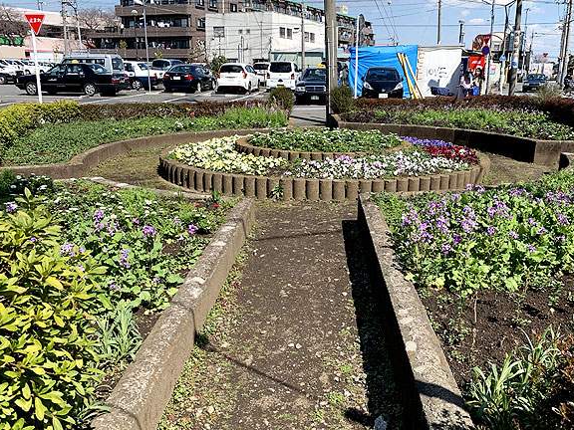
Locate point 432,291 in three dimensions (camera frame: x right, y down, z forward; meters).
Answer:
(1.09, 0.57, 3.96)

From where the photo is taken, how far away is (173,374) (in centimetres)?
329

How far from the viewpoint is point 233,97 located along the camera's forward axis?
28448mm

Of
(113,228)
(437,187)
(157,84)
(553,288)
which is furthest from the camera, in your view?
(157,84)

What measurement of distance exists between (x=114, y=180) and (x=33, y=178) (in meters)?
2.37

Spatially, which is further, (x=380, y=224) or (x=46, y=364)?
(x=380, y=224)

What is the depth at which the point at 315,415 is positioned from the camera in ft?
10.5

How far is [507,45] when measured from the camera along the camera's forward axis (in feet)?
88.3

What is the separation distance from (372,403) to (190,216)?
2.89m

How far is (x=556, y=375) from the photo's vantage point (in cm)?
209

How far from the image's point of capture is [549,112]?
14.5 m

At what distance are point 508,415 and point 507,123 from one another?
38.9 ft

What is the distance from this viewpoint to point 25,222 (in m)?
2.37

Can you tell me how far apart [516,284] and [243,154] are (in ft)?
19.4

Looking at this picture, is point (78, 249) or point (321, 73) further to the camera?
point (321, 73)

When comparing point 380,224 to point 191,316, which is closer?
point 191,316

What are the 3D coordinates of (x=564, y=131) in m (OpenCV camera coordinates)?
(6.13, -1.84, 11.61)

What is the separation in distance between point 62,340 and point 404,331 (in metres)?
1.98

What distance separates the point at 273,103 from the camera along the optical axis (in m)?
14.9

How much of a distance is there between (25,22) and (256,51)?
3554 centimetres

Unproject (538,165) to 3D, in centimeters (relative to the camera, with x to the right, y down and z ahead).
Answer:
(507, -99, 1060)

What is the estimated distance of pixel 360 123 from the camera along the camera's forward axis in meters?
13.5

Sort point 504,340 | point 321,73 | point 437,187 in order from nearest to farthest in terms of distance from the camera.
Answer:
point 504,340 → point 437,187 → point 321,73
